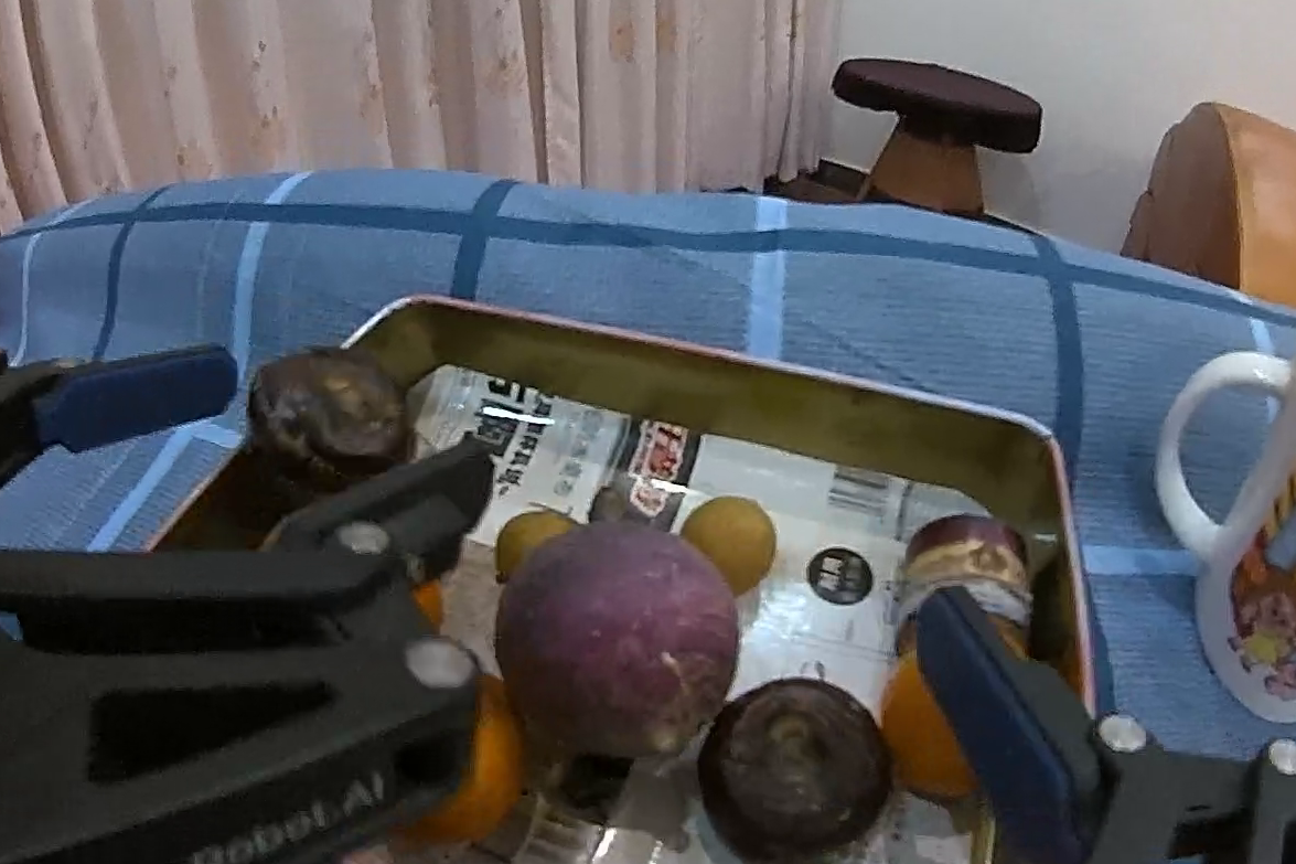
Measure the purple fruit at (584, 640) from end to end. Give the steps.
Actual span ~ 4.5 cm
Opposite edges: (495, 640), (738, 640)
Span in pixels = 738 - 495 = 243 px
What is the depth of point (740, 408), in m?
0.194
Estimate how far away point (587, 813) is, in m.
0.127
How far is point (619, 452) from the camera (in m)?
0.206
